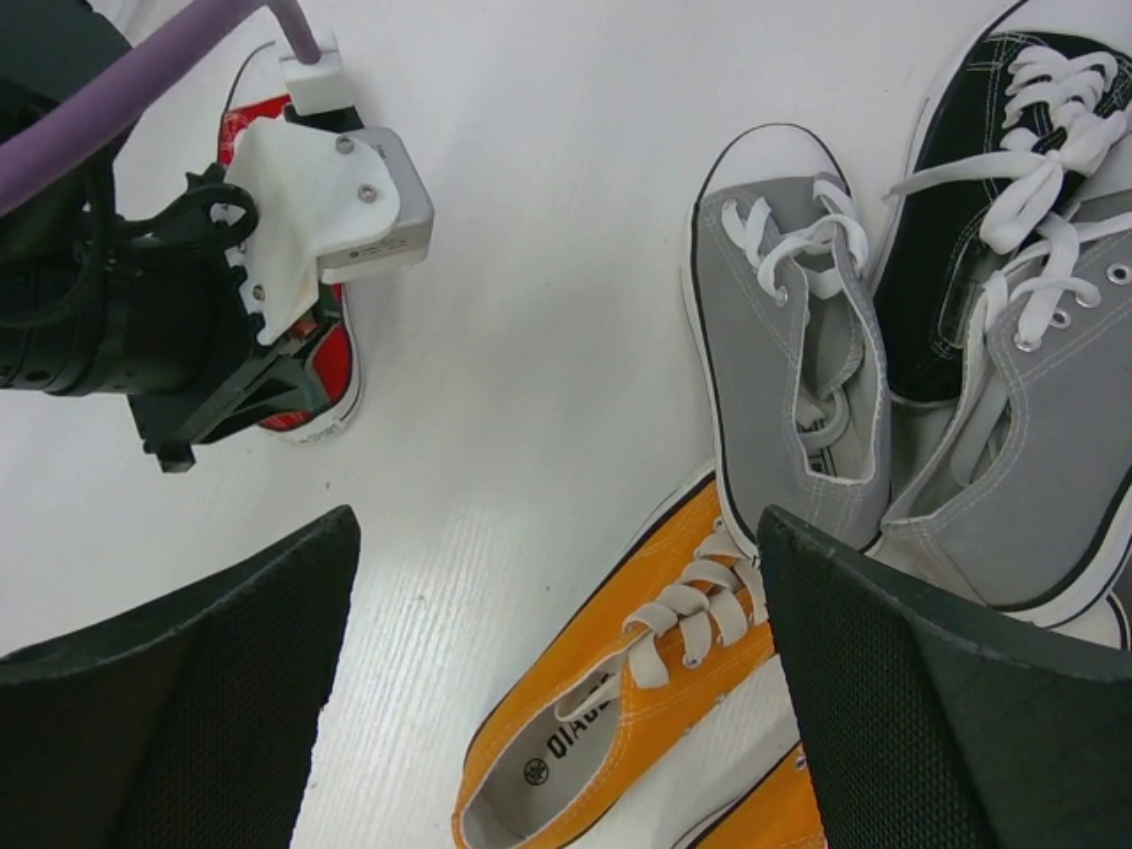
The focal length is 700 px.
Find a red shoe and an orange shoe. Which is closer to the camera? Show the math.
Red shoe: at (336, 361), depth ≈ 37.3 cm
Orange shoe: at (669, 635), depth ≈ 27.8 cm
Comparison: 27.8 < 37.3
Closer: orange shoe
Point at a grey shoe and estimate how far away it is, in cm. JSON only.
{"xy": [780, 305], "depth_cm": 28.8}
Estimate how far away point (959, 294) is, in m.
0.29
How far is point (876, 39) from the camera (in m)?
0.41
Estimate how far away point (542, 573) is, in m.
0.36
